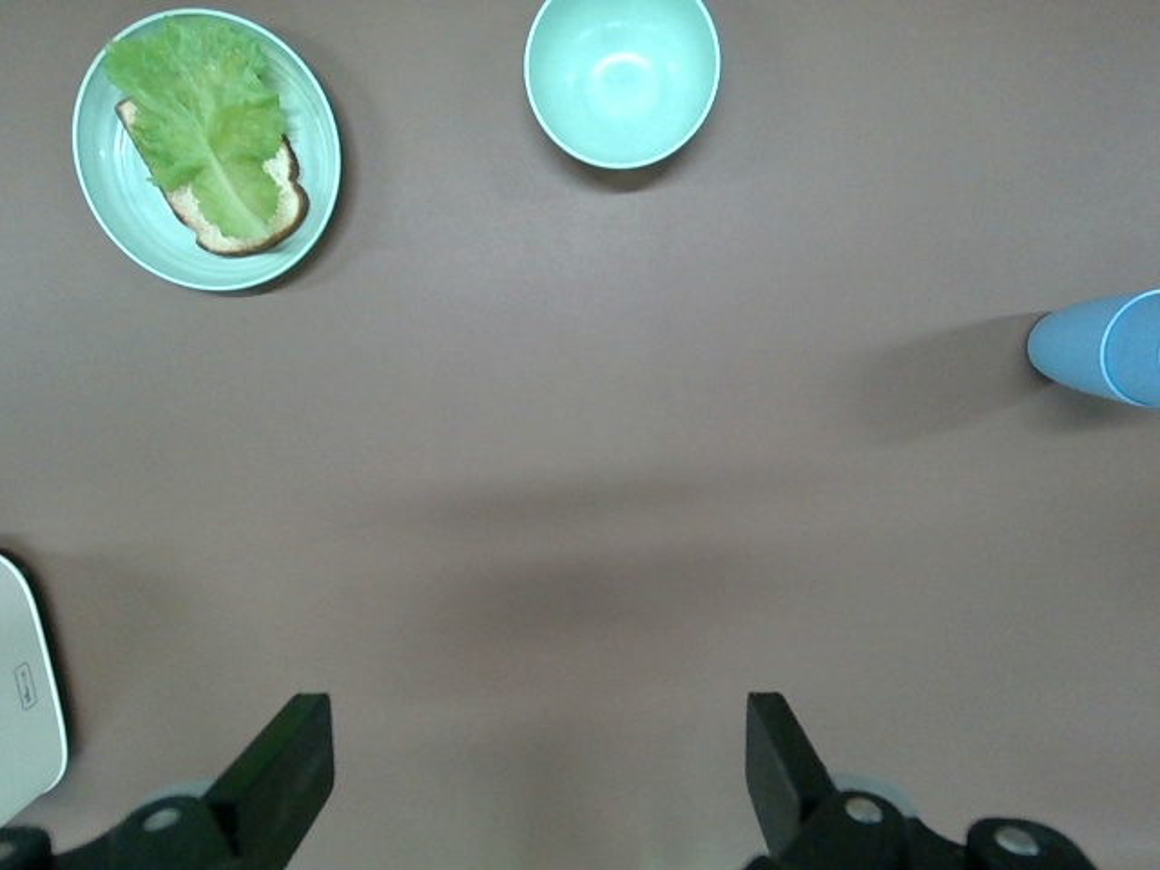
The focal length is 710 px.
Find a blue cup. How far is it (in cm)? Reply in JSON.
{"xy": [1097, 345], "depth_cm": 46.7}
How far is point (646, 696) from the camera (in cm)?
61.6
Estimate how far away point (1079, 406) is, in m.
0.571
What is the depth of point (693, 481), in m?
0.584
